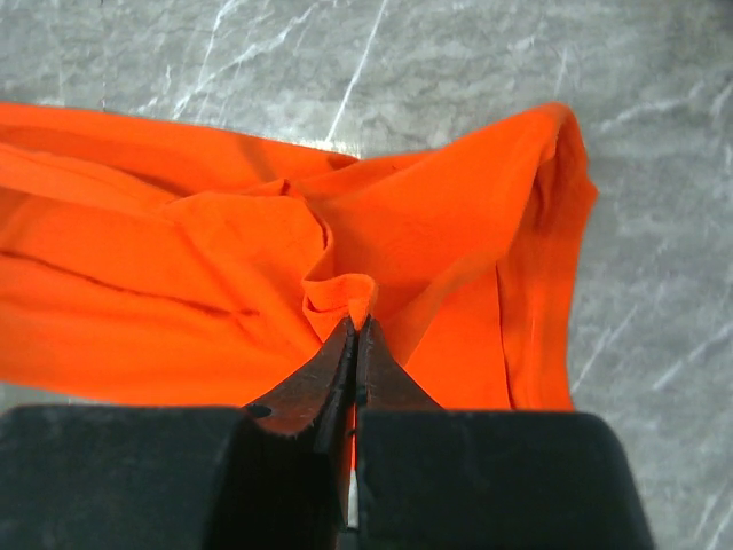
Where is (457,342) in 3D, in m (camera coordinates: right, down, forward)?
(0.056, 0.048, 0.309)

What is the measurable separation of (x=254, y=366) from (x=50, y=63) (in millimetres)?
275

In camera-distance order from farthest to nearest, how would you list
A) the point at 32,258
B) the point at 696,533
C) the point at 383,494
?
1. the point at 32,258
2. the point at 696,533
3. the point at 383,494

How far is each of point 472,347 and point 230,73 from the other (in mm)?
255

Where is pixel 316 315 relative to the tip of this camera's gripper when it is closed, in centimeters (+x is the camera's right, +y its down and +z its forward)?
(-1.7, -0.2, 2.0)

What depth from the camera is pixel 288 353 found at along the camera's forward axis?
0.33 metres

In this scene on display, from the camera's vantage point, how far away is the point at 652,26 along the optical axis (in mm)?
270

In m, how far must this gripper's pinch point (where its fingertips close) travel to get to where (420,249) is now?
0.15

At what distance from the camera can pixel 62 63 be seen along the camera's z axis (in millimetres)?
334

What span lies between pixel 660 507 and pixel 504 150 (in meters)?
0.27

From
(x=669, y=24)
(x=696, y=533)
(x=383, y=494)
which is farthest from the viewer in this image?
(x=696, y=533)

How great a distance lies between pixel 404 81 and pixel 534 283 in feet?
0.52

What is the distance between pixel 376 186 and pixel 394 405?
0.22m

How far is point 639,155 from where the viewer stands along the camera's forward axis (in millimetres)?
281

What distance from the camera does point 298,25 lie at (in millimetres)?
303

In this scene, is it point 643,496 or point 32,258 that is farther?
point 32,258

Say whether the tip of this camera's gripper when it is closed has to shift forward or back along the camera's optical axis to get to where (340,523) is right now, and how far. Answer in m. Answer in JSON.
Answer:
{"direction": "back", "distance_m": 0.074}

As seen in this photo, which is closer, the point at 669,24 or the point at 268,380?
the point at 669,24

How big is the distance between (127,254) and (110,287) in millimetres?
31

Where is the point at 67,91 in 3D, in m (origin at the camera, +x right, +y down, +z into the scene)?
(-0.233, -0.137, 0.336)

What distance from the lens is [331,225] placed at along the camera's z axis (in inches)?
11.38

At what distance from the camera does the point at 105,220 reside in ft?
1.13

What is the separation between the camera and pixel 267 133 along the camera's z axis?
0.32 m

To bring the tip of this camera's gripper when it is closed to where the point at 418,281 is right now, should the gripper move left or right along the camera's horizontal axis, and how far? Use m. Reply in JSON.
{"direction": "right", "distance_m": 0.033}

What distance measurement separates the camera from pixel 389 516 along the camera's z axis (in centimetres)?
2.9

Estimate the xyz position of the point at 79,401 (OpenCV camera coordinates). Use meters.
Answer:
(-0.247, 0.107, 0.371)

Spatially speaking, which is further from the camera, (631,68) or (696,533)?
(696,533)
